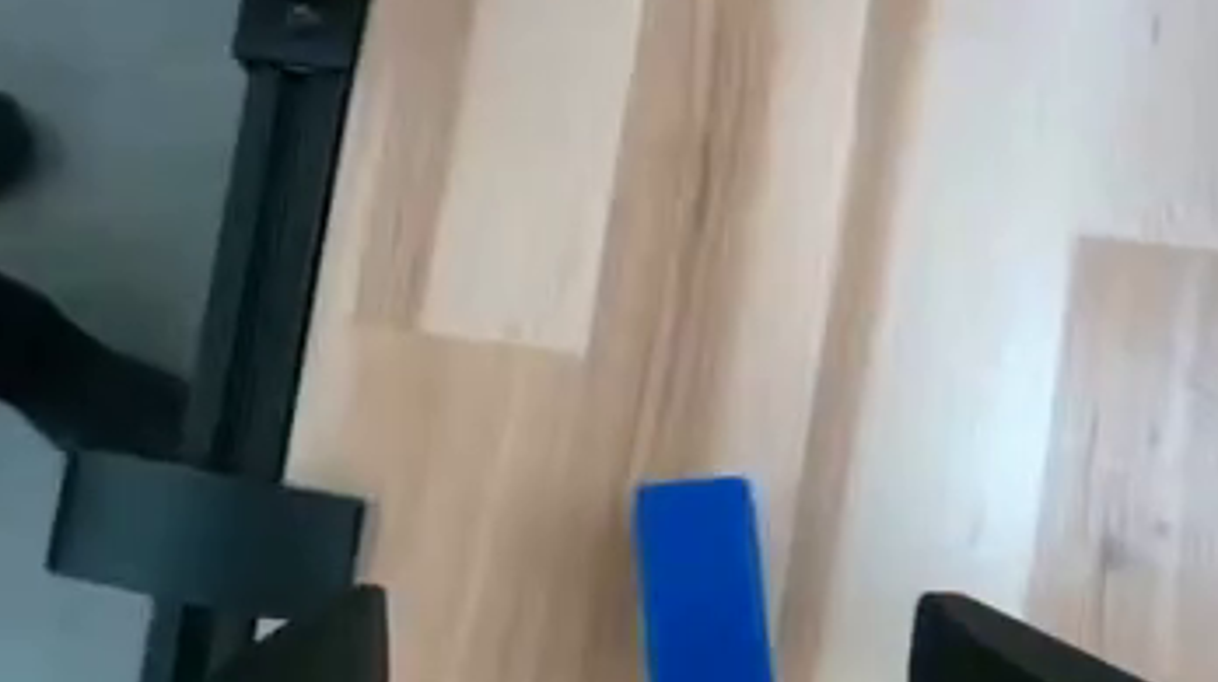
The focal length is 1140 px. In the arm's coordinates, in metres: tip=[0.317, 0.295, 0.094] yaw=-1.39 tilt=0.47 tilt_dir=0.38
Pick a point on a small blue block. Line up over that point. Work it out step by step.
Small blue block: pixel (705, 610)
Where the gripper would land: (659, 616)
Gap right in the picture ≈ 0.005 m
Gap up in the picture ≈ 0.001 m
Picture right, in the arm's axes = (cos(yaw), sin(yaw)) = (cos(-1.39), sin(-1.39)) = (0.180, -0.984)
Picture up, in the arm's axes = (-sin(yaw), cos(yaw)) = (0.984, 0.180)
Move = gap right · picture right + gap up · picture up = 0.005 · (0.180, -0.984) + 0.001 · (0.984, 0.180) = (0.002, -0.005) m
New position = tip + move = (0.317, 0.295) + (0.002, -0.005) = (0.319, 0.290) m
Length of the move = √(0.002² + (-0.005)²) = 0.005 m
Lined up before moving (within 0.02 m)? 0.005 < 0.02, so yes
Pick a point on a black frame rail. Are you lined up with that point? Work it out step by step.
Black frame rail: pixel (267, 334)
Where the gripper would land: (659, 616)
Gap right in the picture ≈ -0.076 m
Gap up in the picture ≈ 0.051 m
Picture right, in the arm's axes = (cos(yaw), sin(yaw)) = (cos(-1.39), sin(-1.39)) = (0.180, -0.984)
Picture up, in the arm's axes = (-sin(yaw), cos(yaw)) = (0.984, 0.180)
Move = gap right · picture right + gap up · picture up = -0.076 · (0.180, -0.984) + 0.051 · (0.984, 0.180) = (0.037, 0.084) m
New position = tip + move = (0.317, 0.295) + (0.037, 0.084) = (0.354, 0.379) m
Length of the move = √(0.037² + 0.084²) = 0.092 m
Lined up (within 0.02 m)? 0.092 ≥ 0.02, so no
